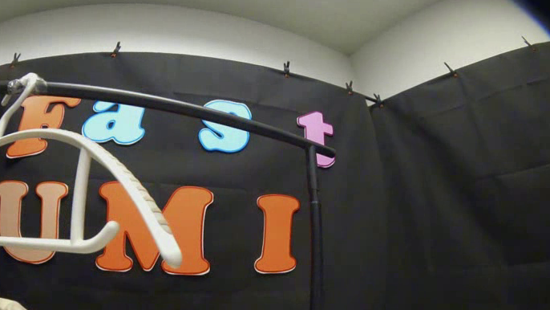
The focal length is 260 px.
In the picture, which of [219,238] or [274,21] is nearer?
[219,238]

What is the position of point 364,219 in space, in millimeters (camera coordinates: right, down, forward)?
(431, 321, 1129)

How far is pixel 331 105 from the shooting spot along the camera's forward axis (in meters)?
1.339

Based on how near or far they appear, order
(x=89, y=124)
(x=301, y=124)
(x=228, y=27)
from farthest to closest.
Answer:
(x=228, y=27)
(x=301, y=124)
(x=89, y=124)

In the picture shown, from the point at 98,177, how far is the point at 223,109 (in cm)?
57.1

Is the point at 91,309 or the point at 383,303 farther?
the point at 383,303

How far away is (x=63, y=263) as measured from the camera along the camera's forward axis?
0.512 m

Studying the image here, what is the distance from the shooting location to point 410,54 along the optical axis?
1.990 m

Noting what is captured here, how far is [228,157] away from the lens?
3.122 ft

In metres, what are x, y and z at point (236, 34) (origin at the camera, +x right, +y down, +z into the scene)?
(-0.281, -1.269, 2.106)

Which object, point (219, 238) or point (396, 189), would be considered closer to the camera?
point (219, 238)

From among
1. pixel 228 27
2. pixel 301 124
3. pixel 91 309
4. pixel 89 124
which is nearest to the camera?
pixel 91 309

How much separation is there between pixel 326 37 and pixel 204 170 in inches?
94.60

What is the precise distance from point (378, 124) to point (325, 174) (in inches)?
25.13

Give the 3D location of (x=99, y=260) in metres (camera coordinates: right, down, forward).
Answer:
(-0.532, 0.338, 0.579)

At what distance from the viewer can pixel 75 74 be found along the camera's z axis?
817 millimetres

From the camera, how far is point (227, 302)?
692 millimetres

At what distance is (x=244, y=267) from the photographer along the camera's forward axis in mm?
779

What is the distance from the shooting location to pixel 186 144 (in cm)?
93.0

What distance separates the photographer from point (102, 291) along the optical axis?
541mm

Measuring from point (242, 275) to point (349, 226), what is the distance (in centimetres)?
54.9

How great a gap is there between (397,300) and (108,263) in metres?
1.237

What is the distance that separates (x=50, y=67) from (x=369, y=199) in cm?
165.1
